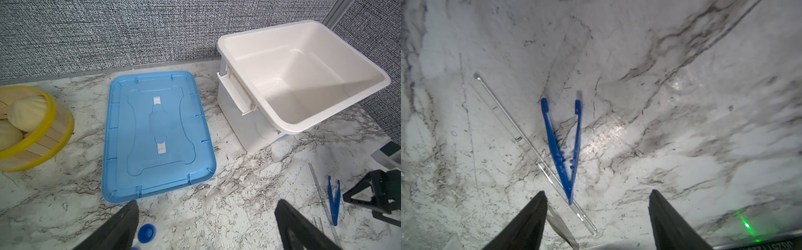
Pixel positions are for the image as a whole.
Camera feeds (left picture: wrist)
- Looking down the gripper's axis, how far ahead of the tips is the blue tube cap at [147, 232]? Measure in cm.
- Around 2.1 cm forward.
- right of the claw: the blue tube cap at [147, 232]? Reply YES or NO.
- NO.
